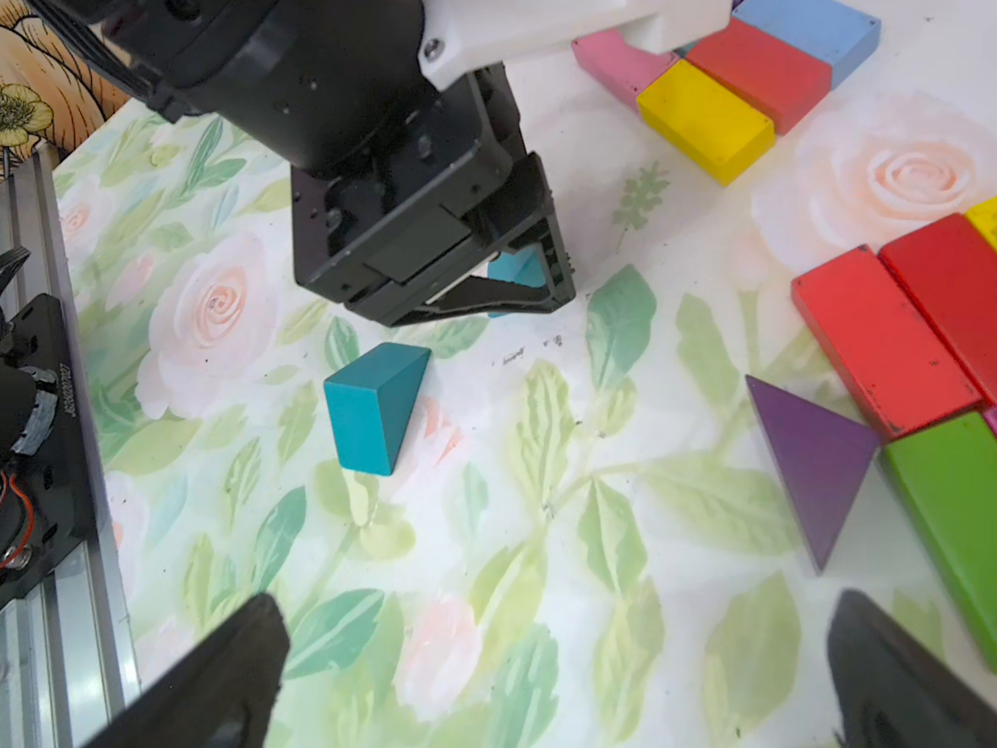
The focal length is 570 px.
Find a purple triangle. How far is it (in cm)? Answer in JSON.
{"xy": [825, 447], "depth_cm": 16.9}
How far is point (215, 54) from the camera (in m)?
0.128
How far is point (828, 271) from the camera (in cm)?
20.5
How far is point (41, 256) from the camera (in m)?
0.441
